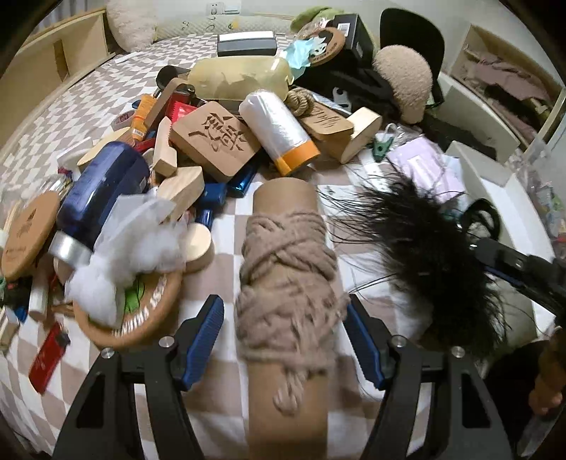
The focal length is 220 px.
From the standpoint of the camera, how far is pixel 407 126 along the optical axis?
31.3 centimetres

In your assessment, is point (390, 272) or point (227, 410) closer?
point (227, 410)

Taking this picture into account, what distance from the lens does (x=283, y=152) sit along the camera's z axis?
175 millimetres

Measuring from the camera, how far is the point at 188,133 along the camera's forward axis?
15.6 centimetres

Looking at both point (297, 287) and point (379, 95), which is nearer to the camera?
point (297, 287)

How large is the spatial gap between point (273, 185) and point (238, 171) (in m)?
0.060

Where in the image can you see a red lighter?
(48,354)

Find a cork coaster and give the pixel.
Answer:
[26,230]

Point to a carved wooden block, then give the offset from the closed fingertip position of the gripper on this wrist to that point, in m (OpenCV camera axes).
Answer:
(215,141), offset (-0.057, -0.124, 0.039)

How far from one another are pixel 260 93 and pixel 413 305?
226 mm

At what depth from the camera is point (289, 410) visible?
68 millimetres

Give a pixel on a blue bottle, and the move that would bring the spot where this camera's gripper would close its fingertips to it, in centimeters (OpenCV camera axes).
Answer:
(102,188), offset (-11.1, -6.9, -3.3)

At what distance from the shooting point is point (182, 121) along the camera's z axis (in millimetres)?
154

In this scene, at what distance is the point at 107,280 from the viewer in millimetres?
86

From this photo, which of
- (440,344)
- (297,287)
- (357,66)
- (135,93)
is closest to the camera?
(297,287)

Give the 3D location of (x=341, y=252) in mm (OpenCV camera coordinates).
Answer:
(48, 7, 166)

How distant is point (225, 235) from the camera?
0.166 m

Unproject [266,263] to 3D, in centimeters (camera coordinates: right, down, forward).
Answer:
(-0.7, 1.0, 10.4)

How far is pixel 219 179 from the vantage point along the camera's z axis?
17.2cm

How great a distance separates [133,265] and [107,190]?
55 millimetres

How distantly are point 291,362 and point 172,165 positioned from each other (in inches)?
6.09
